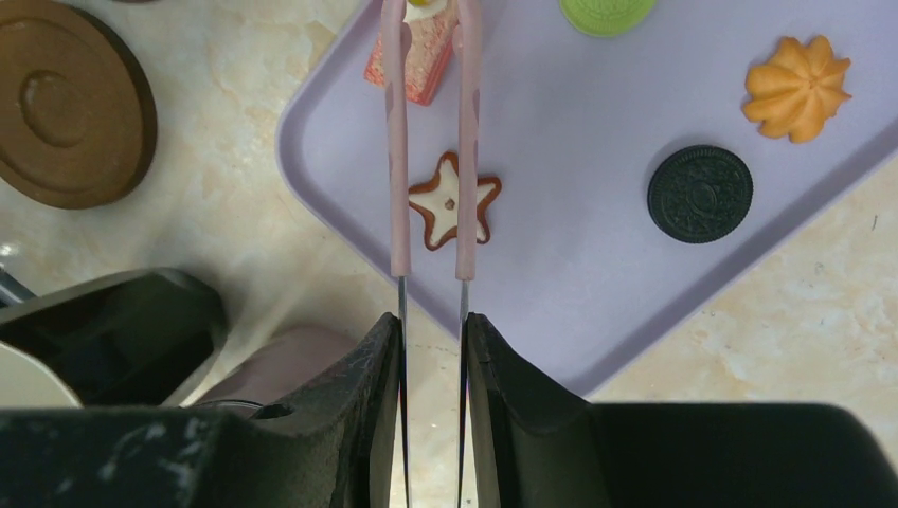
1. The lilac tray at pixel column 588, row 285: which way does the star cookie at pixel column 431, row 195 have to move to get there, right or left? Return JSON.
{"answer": "right"}
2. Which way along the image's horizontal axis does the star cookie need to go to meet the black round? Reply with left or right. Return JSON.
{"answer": "right"}
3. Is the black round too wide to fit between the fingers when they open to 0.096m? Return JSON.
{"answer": false}
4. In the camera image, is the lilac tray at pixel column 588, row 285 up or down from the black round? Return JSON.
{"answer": "down"}
